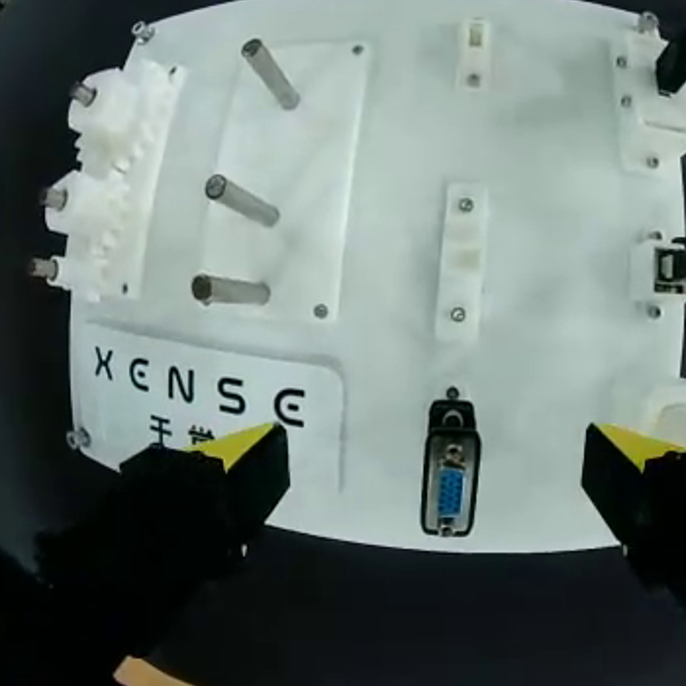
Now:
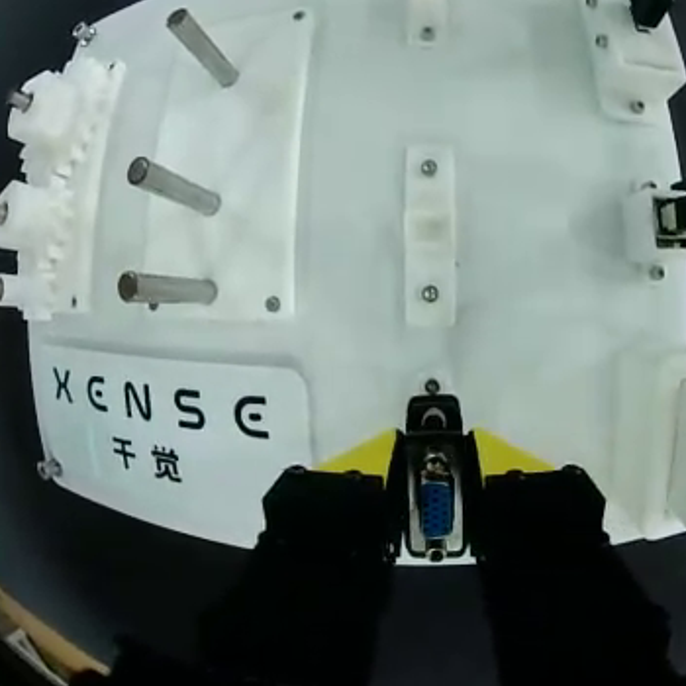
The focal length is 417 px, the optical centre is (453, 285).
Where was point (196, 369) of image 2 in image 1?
[242, 360]
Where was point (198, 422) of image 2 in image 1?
[239, 408]
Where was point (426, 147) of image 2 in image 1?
[464, 187]
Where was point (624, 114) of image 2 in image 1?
[640, 168]
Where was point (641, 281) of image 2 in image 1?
[640, 318]
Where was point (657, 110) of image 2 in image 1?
[670, 167]
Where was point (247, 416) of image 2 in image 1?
[286, 406]
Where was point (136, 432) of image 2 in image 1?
[175, 412]
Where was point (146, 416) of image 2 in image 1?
[187, 398]
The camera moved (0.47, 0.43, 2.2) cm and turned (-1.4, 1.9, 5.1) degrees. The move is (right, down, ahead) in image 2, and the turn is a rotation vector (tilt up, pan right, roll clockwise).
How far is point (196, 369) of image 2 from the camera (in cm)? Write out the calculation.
Match in image 1: (242, 360)
Lens distortion: too large to triangulate
Depth ~ 12.4 cm
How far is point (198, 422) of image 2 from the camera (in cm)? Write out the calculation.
Match in image 1: (239, 408)
Lens distortion: too large to triangulate
Depth ~ 12.3 cm
